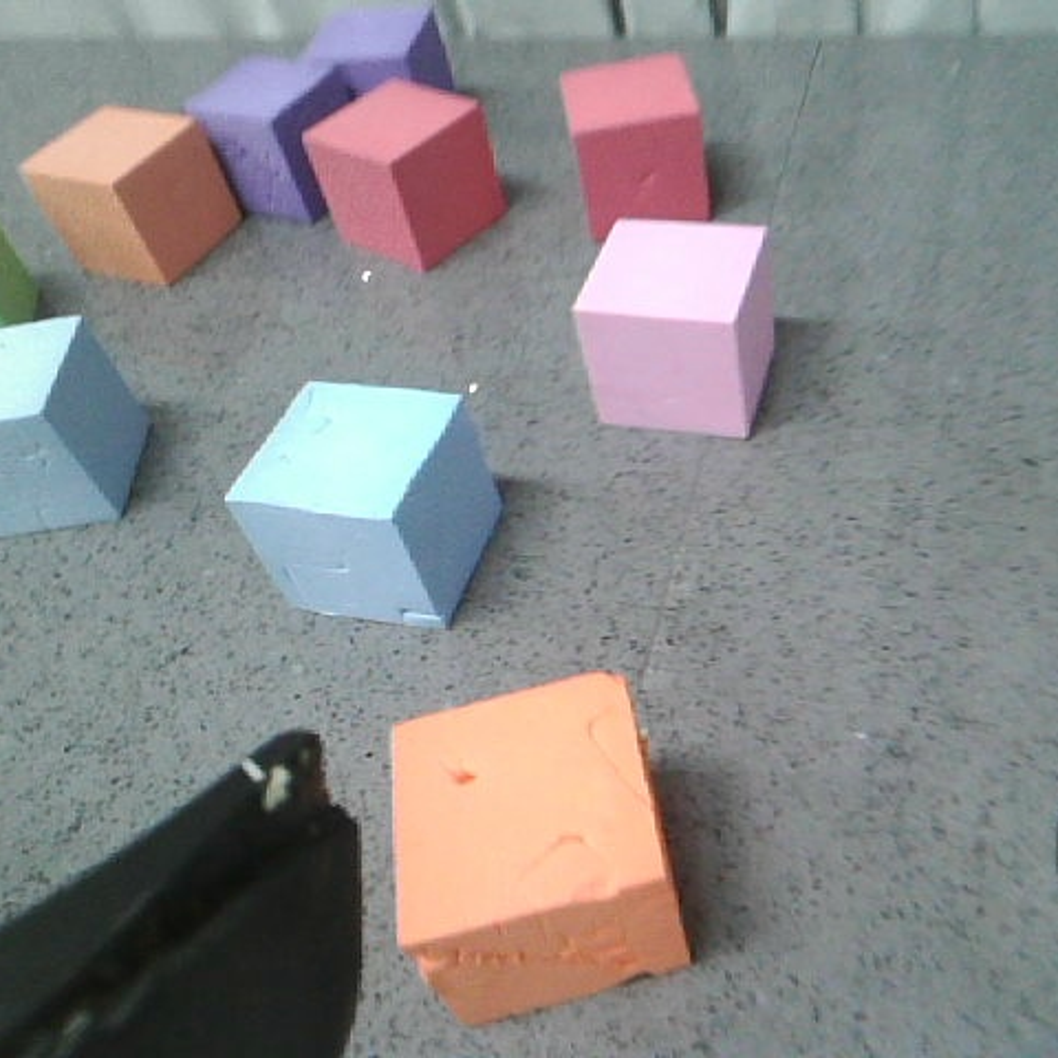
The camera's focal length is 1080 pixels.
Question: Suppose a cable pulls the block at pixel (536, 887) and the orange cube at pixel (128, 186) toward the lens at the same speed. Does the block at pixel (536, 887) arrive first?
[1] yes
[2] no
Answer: [1] yes

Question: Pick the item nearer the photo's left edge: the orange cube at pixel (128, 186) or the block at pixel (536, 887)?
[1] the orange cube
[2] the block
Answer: [1] the orange cube

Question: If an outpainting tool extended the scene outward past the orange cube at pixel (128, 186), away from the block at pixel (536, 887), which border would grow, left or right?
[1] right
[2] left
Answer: [2] left

